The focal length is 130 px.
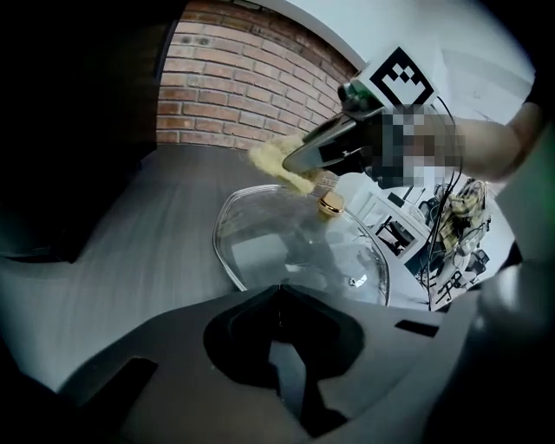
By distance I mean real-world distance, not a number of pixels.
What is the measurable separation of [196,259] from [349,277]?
7.62 inches

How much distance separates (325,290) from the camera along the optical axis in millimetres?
138

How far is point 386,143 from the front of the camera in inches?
3.72

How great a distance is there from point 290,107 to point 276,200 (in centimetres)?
57.5

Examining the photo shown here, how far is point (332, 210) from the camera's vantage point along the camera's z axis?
0.508 feet

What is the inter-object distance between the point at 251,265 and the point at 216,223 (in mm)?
76

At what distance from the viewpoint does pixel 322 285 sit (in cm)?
14.2

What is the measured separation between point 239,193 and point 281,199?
0.09 metres

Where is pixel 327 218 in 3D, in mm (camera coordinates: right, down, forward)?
(69, -3, 178)

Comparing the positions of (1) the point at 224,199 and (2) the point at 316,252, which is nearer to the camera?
(2) the point at 316,252

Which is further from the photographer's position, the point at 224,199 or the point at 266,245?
the point at 224,199

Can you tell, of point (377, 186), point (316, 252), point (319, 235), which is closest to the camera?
point (316, 252)

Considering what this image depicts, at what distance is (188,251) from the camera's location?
0.419 feet

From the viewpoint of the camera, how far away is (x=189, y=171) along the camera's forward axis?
10.66 inches

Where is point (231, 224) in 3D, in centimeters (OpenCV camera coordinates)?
(-6.7, 0.4, 17.9)

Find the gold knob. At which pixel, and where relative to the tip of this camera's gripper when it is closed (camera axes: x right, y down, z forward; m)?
(329, 204), offset (0.057, -0.075, 0.049)

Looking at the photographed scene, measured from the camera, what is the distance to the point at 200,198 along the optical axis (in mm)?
206

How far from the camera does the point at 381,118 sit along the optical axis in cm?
8.2
